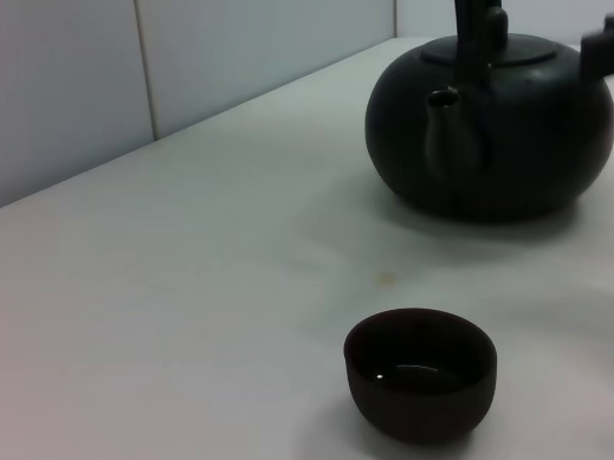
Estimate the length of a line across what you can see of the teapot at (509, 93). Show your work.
Actual size ≈ 11.3 cm
Edge pixels: (416, 48), (612, 143)
Apparent size = √((612 − 416)² + (143 − 48)²) = 218 px
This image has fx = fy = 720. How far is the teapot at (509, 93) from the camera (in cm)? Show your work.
Distance from the camera = focal length × actual size / apparent size = 720 × 11.3 / 218 = 37.3 cm
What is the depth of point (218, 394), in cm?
27.9
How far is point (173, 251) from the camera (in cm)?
39.4
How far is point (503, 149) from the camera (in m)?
0.356
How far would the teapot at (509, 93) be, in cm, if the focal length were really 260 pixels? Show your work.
Distance from the camera = focal length × actual size / apparent size = 260 × 11.3 / 218 = 13.5 cm
